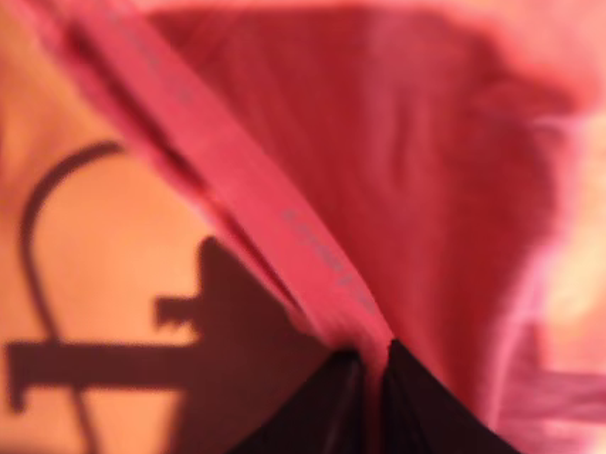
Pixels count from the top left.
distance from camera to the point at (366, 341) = 4.7 in
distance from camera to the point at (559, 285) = 5.1 in
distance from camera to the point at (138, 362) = 6.6 in
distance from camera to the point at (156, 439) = 6.6 in
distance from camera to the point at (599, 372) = 5.2 in
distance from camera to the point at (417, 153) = 5.2 in
